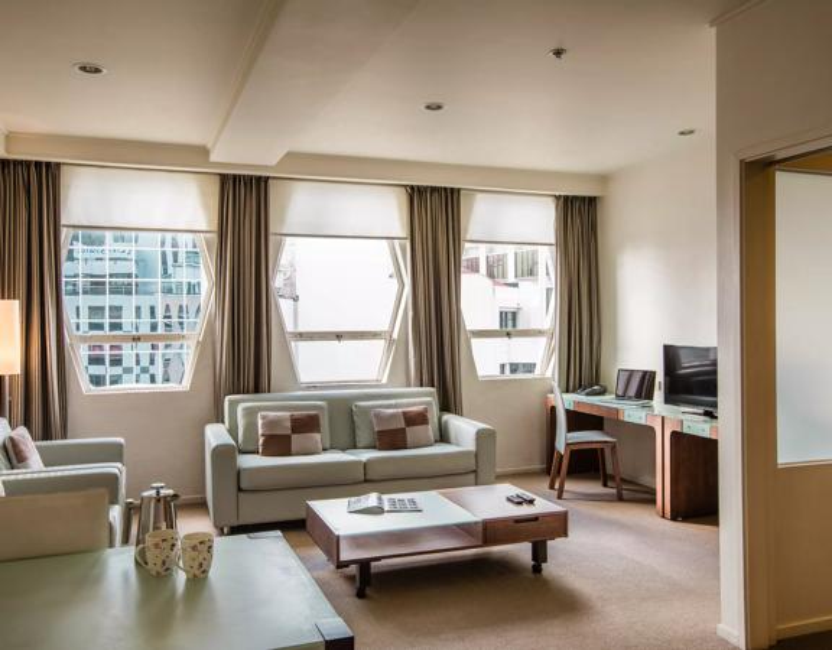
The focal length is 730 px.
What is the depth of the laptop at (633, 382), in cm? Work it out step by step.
Endpoints: (615, 384), (654, 384)
Actual span: about 31.8 cm
Span in the image = 654 - 615 = 39 px
Distance from the camera = focal length * actual span / span in the image = 730 * 31.8 / 39 = 595.2 cm
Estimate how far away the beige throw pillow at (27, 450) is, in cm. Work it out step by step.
Endpoints: (17, 426), (34, 469)
Actual span: about 24.9 cm
Span in the image = sqrt((34 - 17)^2 + (469 - 426)^2) = 46 px
Distance from the camera = focal length * actual span / span in the image = 730 * 24.9 / 46 = 395.2 cm
